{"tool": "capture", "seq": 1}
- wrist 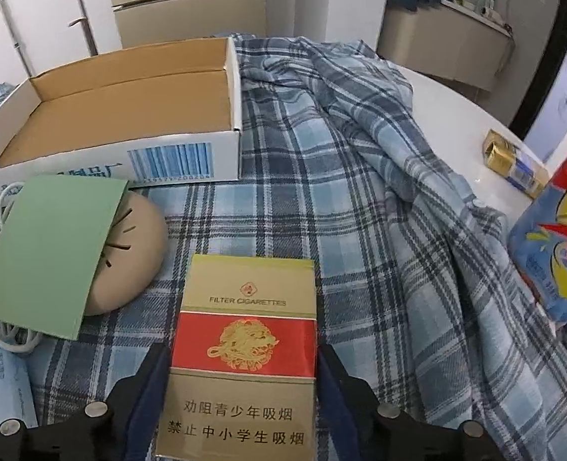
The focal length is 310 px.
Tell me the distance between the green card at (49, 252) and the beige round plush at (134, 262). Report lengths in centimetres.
4.7
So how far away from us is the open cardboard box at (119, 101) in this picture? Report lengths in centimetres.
25.2
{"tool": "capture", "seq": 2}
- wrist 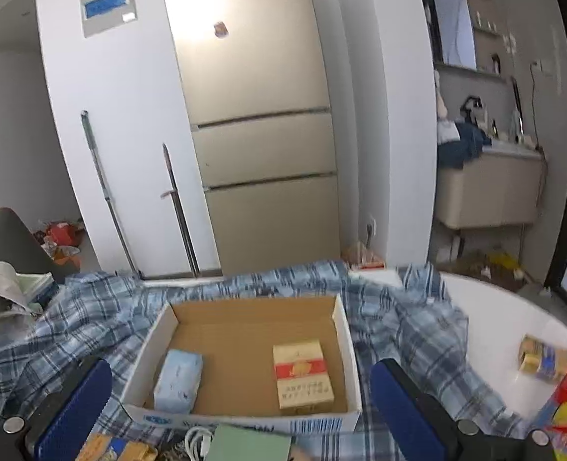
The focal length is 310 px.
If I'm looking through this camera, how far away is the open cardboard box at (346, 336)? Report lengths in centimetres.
32.8
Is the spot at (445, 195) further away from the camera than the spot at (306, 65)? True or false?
true
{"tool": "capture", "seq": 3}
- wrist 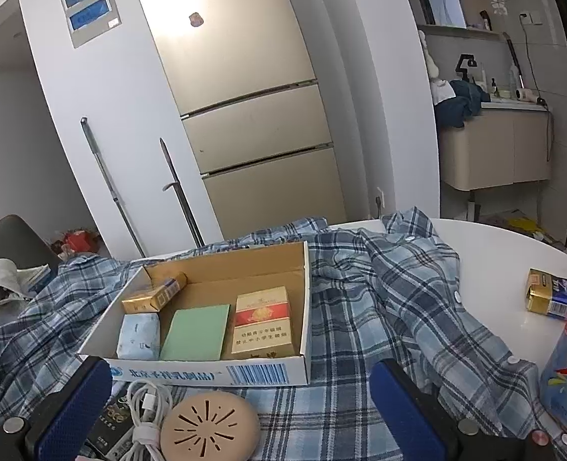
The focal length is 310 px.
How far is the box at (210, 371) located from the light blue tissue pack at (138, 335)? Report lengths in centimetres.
10.6
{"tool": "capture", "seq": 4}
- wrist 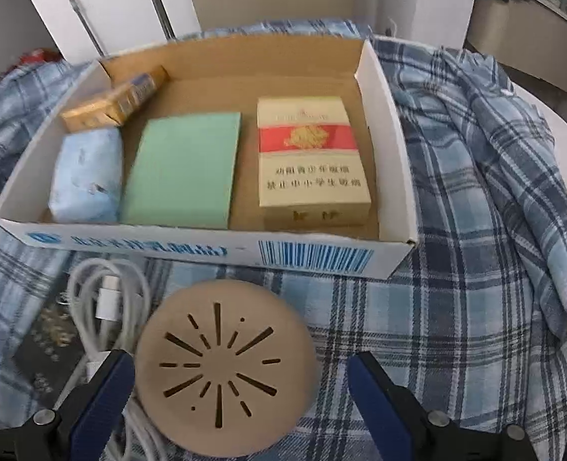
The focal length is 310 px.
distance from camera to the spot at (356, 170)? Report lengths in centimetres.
15.7
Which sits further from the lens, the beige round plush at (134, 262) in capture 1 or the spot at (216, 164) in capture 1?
spot at (216, 164) in capture 1
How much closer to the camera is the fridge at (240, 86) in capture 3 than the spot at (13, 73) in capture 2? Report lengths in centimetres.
97.5
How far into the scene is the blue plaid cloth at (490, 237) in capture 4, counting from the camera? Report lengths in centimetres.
15.8
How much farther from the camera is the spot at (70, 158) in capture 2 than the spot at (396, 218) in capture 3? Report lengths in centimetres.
103.6
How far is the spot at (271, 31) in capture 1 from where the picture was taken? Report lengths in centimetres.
139.4
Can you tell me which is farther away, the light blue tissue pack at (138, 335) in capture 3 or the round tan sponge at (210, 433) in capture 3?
light blue tissue pack
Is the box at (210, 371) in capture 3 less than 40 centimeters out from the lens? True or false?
true
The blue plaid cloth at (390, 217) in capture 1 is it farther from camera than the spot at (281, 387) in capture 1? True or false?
true
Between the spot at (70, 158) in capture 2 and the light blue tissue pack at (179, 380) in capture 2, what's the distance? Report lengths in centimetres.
177.6
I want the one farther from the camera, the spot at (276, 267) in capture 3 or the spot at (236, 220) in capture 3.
spot at (236, 220) in capture 3
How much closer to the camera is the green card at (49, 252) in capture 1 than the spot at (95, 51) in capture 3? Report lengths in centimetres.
117.1
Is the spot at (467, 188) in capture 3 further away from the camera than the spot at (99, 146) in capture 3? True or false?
false
